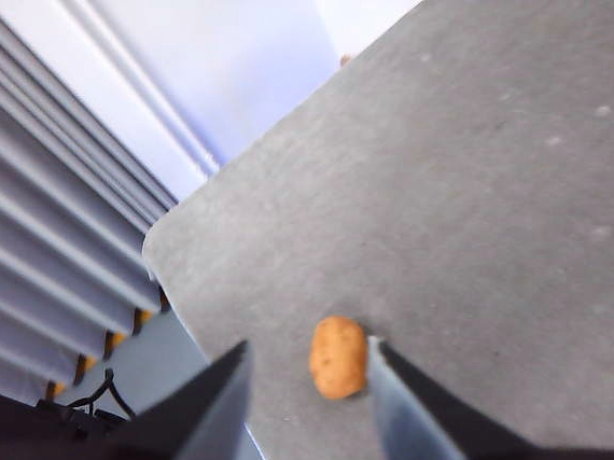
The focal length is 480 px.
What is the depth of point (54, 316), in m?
1.81
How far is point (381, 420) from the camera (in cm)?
11.5
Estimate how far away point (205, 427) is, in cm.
8.6
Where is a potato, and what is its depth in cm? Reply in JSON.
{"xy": [339, 357], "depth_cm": 50.2}
